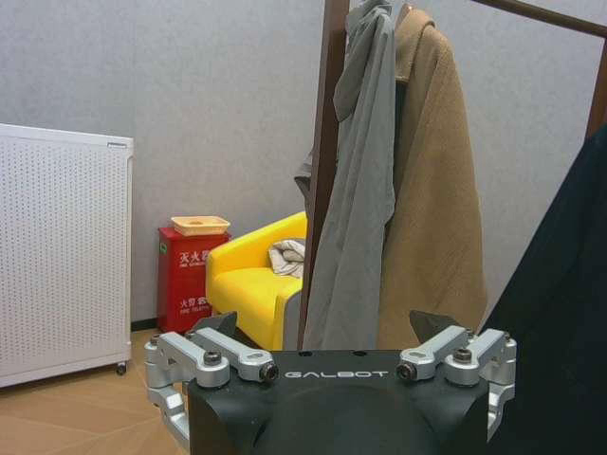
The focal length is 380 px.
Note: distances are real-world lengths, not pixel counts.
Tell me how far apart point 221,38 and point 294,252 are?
122.3 centimetres

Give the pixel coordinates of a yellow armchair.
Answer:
(257, 285)

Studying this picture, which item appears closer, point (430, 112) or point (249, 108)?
point (430, 112)

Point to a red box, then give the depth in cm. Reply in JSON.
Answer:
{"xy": [185, 275], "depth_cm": 176.9}

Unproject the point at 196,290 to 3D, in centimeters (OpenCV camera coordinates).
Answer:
(-52.6, 28.2, 181.9)

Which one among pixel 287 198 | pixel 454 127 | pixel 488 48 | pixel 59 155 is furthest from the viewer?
pixel 287 198

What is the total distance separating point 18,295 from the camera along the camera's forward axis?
47.82 inches

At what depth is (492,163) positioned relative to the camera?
1.70 metres

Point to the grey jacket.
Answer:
[365, 181]

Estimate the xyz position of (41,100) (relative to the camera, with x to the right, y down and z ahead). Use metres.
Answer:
(-1.129, -0.569, 1.587)

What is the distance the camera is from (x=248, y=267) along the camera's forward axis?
180.9 centimetres

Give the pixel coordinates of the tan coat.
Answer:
[432,199]

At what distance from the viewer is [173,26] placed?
182.9 cm

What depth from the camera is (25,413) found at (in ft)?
4.02

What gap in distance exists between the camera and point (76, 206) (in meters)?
1.26

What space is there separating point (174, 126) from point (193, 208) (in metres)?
0.44

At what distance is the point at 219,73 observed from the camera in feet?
6.61

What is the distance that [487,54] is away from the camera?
167.3cm

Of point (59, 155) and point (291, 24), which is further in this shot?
point (291, 24)

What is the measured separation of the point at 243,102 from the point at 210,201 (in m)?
0.59

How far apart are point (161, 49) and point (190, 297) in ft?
4.00
